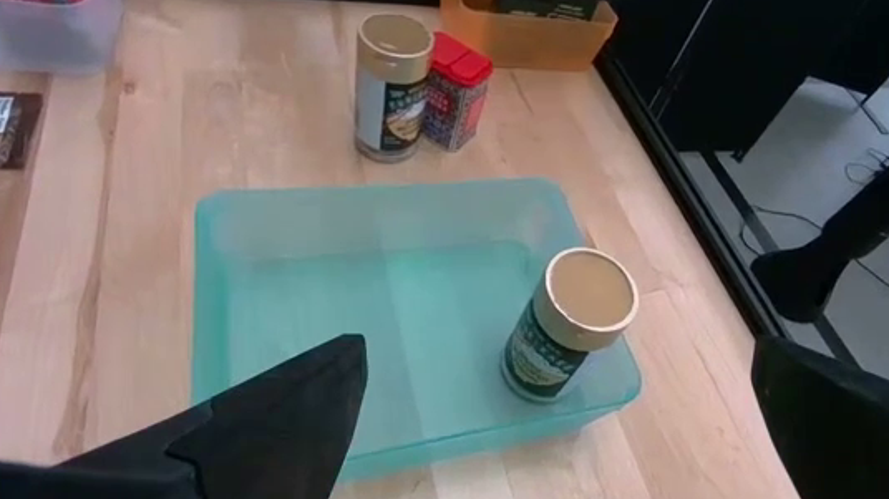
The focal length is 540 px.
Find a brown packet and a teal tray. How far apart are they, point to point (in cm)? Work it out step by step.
Brown packet: at (5, 110), depth ≈ 40.7 cm
Teal tray: at (403, 266), depth ≈ 42.2 cm
Offset in the image plane ≈ 32.4 cm
Depth offset = 42.2 - 40.7 = 1.5 cm
Distance = √(offset in the image plane² + depth offset²) = √(32.4² + 1.5²) = 32.4 cm
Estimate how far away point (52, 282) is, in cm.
34.6
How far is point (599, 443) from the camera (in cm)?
37.8
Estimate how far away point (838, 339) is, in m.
1.653
